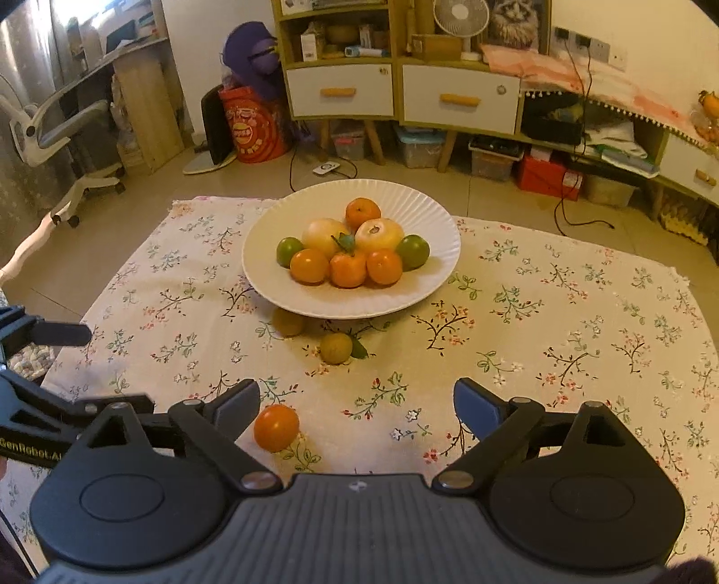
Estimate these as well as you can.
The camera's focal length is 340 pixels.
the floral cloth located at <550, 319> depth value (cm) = 27.5
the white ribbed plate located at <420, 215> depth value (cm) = 34.4
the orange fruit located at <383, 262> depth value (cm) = 28.0
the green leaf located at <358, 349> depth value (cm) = 27.6
